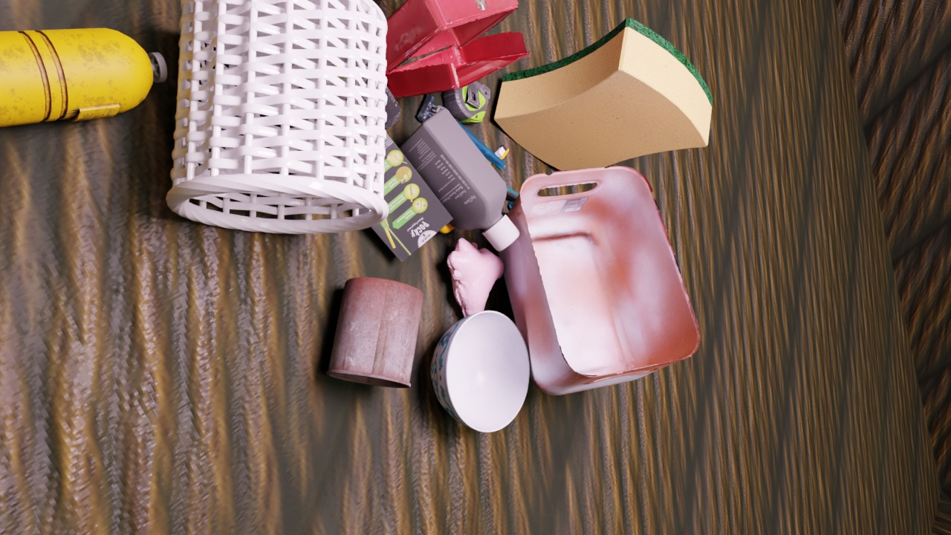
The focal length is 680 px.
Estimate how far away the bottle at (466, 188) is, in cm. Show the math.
Edges: (423, 121), (509, 245)
Actual span ≈ 18.2 cm
Span in pixels = √((509 - 423)² + (245 - 121)²) = 151 px
Depth = focal length × actual span / span in pixels = 680 × 18.2 / 151 = 82.0 cm
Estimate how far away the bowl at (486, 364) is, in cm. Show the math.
Edges: (485, 310), (485, 433)
Actual span ≈ 15.1 cm
Span in pixels = 433 - 310 = 123 px
Depth = focal length × actual span / span in pixels = 680 × 15.1 / 123 = 83.5 cm
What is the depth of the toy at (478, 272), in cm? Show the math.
Edges: (496, 255), (463, 316)
Actual span ≈ 8.8 cm
Span in pixels = √((496 - 463)² + (316 - 255)²) = 69 px
Depth = focal length × actual span / span in pixels = 680 × 8.8 / 69 = 86.7 cm
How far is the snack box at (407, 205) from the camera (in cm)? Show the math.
Edges: (385, 137), (451, 220)
Actual span ≈ 12.0 cm
Span in pixels = √((451 - 385)² + (220 - 137)²) = 106 px
Depth = focal length × actual span / span in pixels = 680 × 12.0 / 106 = 77.0 cm
